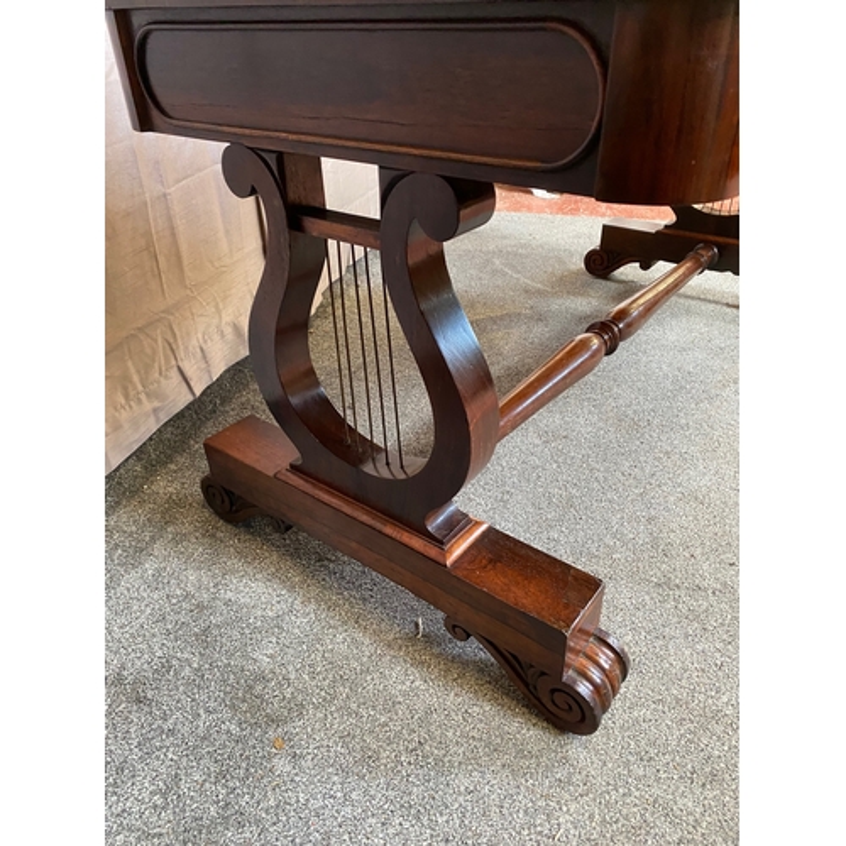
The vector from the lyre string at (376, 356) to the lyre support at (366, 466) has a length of 0.119 m.
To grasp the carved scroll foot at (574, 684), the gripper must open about 0.097 m.
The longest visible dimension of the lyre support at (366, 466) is 0.642 m.
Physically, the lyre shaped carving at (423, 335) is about 0.376 m in length.
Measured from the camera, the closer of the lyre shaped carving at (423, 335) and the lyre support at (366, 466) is the lyre shaped carving.
